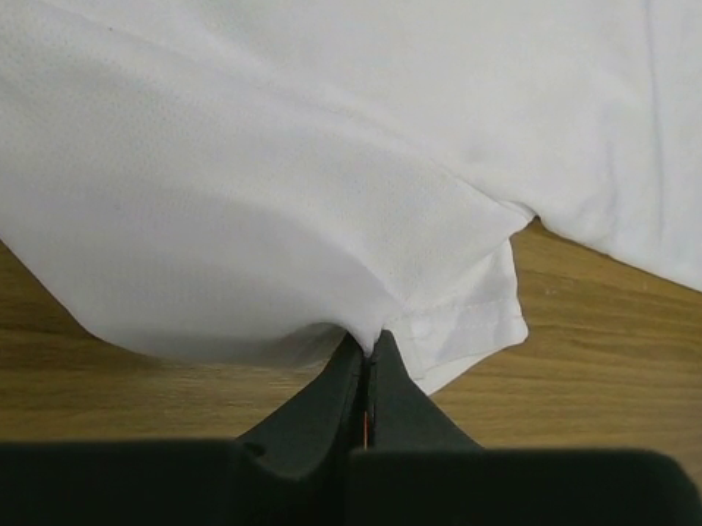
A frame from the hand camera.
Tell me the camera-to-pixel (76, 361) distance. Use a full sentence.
The range from the camera to pixel (76, 361) is 154 millimeters.
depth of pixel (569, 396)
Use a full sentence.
Pixel (569, 396) lies at roughly 268 millimeters from the camera.
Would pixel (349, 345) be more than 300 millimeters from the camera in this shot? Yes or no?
no
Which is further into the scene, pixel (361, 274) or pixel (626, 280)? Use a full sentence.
Of pixel (361, 274) and pixel (626, 280), the one sitting further away is pixel (626, 280).
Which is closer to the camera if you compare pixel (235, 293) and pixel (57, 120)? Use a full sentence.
Of pixel (235, 293) and pixel (57, 120), the lower depth value goes to pixel (57, 120).
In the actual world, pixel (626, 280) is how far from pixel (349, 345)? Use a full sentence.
The distance separating pixel (626, 280) and pixel (349, 345) is roughly 187 millimeters.
